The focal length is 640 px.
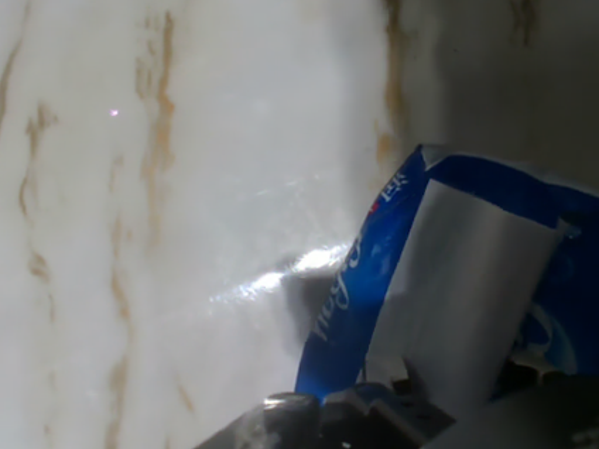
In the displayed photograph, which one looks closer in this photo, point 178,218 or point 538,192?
point 538,192

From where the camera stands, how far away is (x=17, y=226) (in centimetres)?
25.7

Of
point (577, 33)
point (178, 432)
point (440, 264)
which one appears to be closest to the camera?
point (440, 264)

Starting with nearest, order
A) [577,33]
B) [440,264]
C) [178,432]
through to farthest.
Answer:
1. [440,264]
2. [577,33]
3. [178,432]

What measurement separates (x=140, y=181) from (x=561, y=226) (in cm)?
15.4

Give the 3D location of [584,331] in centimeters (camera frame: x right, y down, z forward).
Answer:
(9.1, 3.4, 20.0)

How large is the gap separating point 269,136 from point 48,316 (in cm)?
11.2

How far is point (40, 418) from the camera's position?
0.26m

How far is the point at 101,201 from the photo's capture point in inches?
9.98

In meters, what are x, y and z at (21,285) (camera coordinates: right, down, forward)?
(-0.108, 0.024, 0.258)

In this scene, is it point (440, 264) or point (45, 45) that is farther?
point (45, 45)

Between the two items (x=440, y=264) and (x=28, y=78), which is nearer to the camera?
(x=440, y=264)

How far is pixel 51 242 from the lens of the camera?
0.26 m

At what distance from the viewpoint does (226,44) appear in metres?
0.24

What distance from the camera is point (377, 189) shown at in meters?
0.24

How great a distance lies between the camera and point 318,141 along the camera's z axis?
244 mm

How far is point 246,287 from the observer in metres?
0.25

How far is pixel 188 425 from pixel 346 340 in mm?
78

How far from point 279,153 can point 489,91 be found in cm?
8.3

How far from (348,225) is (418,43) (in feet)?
0.24

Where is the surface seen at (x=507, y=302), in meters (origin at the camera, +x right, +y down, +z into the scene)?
(0.060, 0.023, 0.181)

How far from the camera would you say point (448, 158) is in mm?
205

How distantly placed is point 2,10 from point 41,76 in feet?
0.09
